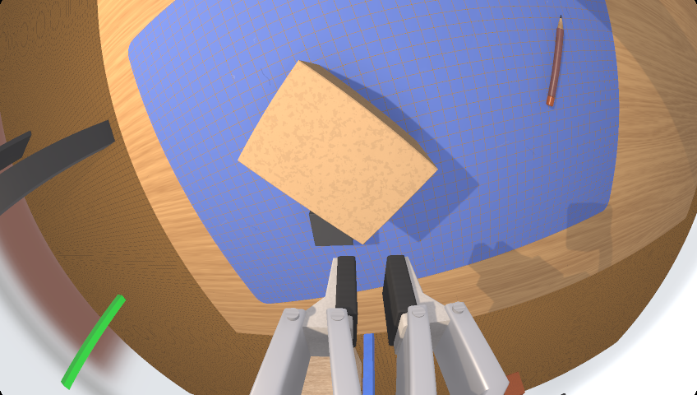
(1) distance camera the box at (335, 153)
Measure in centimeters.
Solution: 15.7cm
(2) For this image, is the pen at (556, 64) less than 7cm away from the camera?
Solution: no
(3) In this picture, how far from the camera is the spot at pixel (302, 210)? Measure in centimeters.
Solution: 26.7cm
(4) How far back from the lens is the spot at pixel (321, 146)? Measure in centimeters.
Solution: 15.5cm
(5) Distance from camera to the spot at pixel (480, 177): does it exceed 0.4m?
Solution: no
